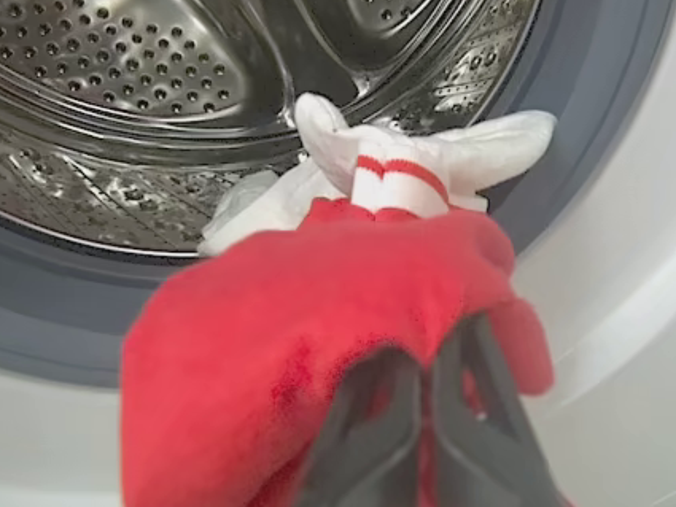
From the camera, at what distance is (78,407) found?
35.5 cm

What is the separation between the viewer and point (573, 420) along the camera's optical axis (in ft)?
1.272

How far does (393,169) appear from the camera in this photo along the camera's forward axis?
0.202m

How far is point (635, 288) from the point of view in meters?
0.365

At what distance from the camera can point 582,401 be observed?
1.244ft

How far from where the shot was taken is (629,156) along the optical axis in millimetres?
324

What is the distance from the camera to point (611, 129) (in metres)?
0.309

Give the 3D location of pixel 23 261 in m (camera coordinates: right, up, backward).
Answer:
(-0.141, -0.004, -0.373)

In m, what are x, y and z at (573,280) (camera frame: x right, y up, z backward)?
(0.111, -0.013, -0.361)

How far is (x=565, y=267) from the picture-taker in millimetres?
355

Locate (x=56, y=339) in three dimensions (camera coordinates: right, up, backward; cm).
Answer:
(-11.3, -3.5, -33.3)

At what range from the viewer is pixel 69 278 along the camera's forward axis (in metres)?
0.377
